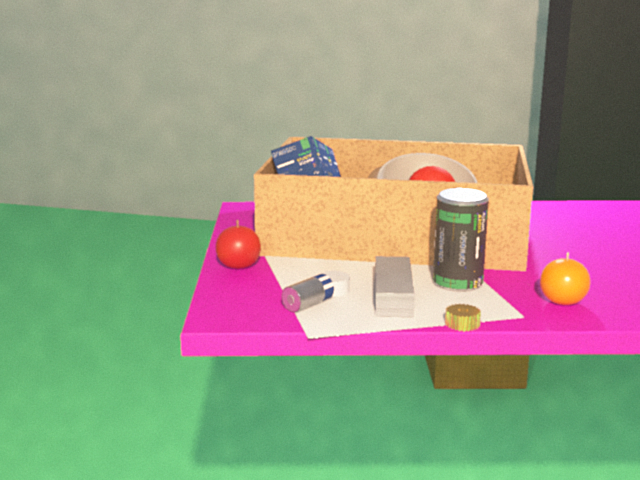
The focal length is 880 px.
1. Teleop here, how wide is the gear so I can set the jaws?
4 centimetres.
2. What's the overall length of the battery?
7 centimetres.
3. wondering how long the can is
13 centimetres.
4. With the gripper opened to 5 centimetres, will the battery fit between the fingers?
Yes.
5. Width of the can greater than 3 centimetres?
Yes.
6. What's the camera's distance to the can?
111 centimetres.
